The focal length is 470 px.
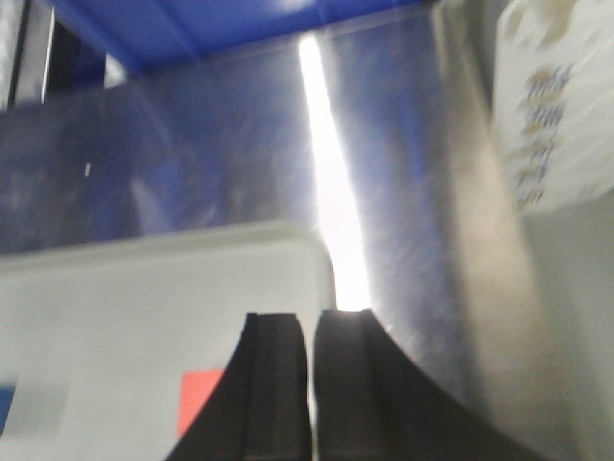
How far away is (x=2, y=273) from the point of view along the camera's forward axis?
1.374 ft

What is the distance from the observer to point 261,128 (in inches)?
17.14

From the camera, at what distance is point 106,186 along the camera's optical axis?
1.477 feet

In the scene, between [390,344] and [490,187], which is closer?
[390,344]

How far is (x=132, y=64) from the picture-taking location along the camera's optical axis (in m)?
0.510

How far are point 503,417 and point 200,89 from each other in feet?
1.276

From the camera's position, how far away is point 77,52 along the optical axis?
631 millimetres

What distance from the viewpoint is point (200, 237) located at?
0.370 m

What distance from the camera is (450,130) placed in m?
0.379

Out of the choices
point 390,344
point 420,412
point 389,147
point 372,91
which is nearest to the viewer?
point 420,412

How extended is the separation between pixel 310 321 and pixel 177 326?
10.2 cm

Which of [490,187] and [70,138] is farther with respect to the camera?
[70,138]

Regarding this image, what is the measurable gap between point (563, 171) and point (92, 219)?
93.5 centimetres

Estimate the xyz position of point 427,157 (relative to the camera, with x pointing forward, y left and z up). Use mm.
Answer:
(372, -93, 44)

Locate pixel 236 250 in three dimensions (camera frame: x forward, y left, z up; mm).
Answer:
(366, 55, -28)

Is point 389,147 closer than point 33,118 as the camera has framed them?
Yes

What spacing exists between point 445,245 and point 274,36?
28.6 cm

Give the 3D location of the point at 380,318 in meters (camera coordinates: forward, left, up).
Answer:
(0.313, -0.048, -0.069)

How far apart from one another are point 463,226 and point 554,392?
0.117m

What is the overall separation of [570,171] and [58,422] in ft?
3.341

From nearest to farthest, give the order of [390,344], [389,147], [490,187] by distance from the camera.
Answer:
[390,344] → [490,187] → [389,147]

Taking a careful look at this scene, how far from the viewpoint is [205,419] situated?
0.080 meters

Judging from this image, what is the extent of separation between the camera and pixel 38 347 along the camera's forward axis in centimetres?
37.9
